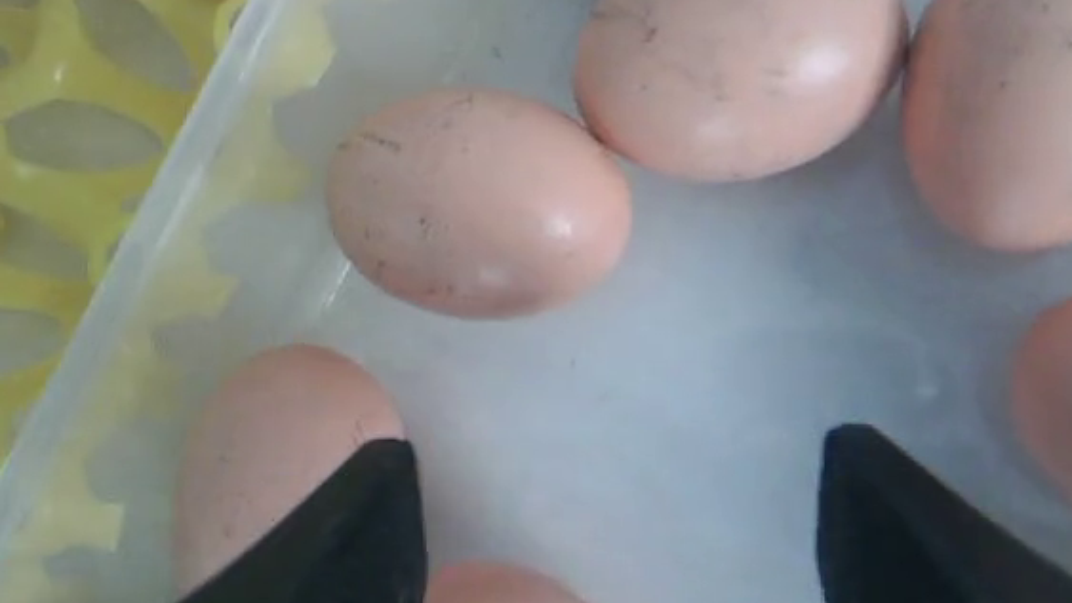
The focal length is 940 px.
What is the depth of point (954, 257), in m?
0.18
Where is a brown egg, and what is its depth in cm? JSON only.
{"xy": [480, 206], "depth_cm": 16.0}
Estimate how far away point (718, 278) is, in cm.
19.0
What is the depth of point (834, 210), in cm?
18.7
